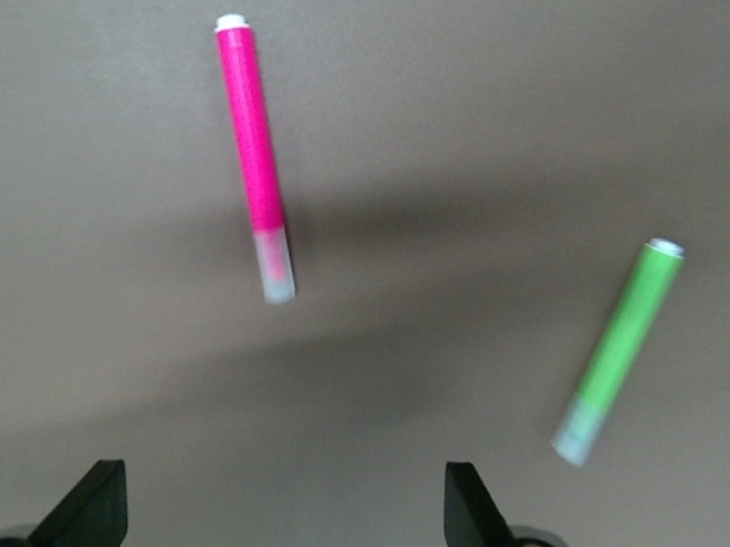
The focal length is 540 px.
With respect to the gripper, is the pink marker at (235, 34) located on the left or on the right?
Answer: left
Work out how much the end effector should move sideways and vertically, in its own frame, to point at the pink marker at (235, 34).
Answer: left: 2.6 cm, up: 15.5 cm
